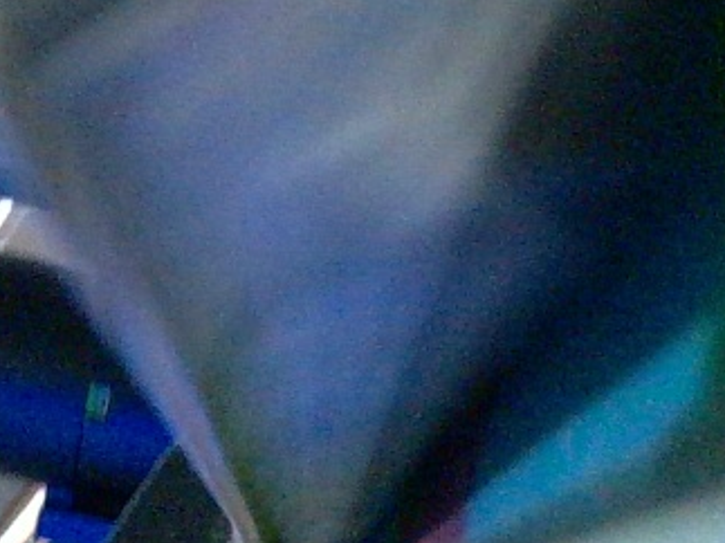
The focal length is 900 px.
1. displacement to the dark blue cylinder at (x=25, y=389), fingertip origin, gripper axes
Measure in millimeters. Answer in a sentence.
Your fingertips get to the dark blue cylinder at (x=25, y=389) if you move the hand 60 mm left, 67 mm down and 72 mm forward.
